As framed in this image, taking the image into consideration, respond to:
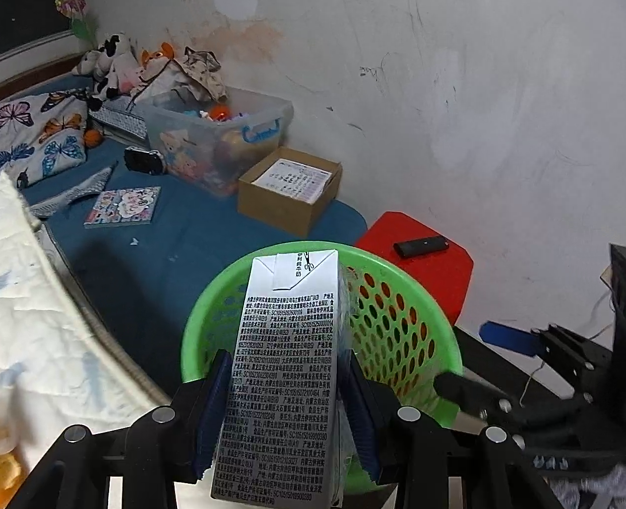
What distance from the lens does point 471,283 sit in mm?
844

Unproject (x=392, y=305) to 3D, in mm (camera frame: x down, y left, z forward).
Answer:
(61, -98, 363)

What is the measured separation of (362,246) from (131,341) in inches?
20.28

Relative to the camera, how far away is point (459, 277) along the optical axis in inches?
25.55

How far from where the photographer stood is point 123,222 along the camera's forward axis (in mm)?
707

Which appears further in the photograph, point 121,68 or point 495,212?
point 121,68

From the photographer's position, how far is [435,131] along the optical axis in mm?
698

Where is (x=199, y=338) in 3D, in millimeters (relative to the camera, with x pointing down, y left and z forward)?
(72, 97, 242)

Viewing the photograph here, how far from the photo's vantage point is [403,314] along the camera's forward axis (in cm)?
35.2

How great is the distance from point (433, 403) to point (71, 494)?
0.31m

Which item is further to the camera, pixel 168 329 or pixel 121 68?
pixel 121 68

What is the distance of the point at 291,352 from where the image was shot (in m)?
0.10

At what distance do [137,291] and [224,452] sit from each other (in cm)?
60.3

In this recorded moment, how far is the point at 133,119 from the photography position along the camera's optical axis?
953mm

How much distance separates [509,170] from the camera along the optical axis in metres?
0.64

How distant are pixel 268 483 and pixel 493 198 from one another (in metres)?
0.82

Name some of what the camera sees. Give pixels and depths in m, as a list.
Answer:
- milk carton (284,380): 0.098 m

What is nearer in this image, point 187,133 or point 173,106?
point 187,133
